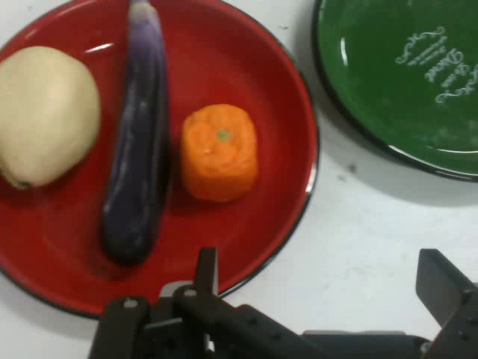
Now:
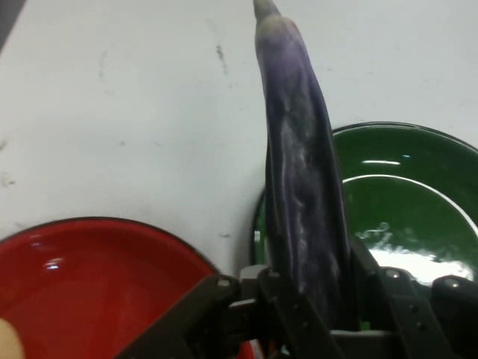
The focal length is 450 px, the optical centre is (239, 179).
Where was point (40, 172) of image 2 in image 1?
out of view
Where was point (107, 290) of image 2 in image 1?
[171, 60]
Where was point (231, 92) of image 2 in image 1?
out of view
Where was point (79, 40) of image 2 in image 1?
out of view
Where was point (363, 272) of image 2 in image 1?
on the gripper
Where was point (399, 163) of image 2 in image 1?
out of view
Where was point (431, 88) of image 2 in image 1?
out of view
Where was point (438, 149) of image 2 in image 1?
out of view
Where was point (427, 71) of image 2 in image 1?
out of view
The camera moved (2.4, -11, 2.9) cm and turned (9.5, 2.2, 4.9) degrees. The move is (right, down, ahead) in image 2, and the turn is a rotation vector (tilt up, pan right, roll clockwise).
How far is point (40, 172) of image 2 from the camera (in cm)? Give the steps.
In image 1: out of view, so can't triangulate
Depth ≈ 38.6 cm
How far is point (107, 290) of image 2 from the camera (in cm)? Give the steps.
In image 1: (171, 60)
Lens distortion: small
With the camera's turn undone = (171, 60) rotated by (-9.5, -2.2, -4.9) degrees = (149, 143)
Shift in y = 143 - 290 = -147 px
Pixels from centre = 143 - 179 = -36 px
Depth = (focal length * move down - pixels from centre * move ahead) / shift = (450 * (-11) - (-36) * 2.9) / (-147) = (-4950 - (-104.4)) / (-147) = -4845.6 / (-147) = 33.0 cm
